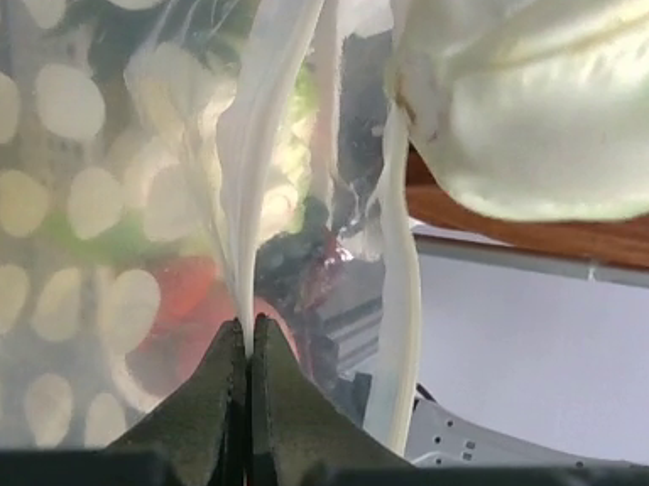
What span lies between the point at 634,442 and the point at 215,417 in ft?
2.877

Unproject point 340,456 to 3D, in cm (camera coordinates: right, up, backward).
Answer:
(0.2, -2.5, -7.9)

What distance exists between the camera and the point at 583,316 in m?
0.856

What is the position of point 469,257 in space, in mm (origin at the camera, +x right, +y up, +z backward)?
(160, -16, -764)

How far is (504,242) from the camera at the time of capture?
0.747m

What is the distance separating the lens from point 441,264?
0.938 m

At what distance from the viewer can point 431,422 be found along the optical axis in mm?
607

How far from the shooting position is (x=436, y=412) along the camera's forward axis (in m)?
0.609

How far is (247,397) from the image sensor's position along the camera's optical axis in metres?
0.102

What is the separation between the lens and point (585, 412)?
0.867 m

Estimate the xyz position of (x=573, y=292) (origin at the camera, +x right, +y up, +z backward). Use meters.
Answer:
(0.308, -0.062, -0.859)

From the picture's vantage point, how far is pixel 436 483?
1.33 inches

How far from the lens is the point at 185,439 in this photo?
0.081 metres
